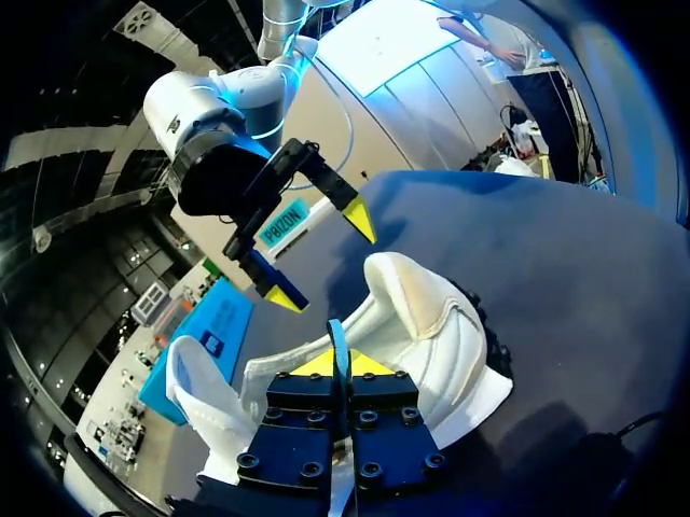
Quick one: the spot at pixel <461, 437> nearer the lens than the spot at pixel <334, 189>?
yes
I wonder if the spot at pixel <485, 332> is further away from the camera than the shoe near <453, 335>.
yes
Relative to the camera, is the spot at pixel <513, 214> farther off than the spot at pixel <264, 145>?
no
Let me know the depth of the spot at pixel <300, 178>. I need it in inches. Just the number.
79.5
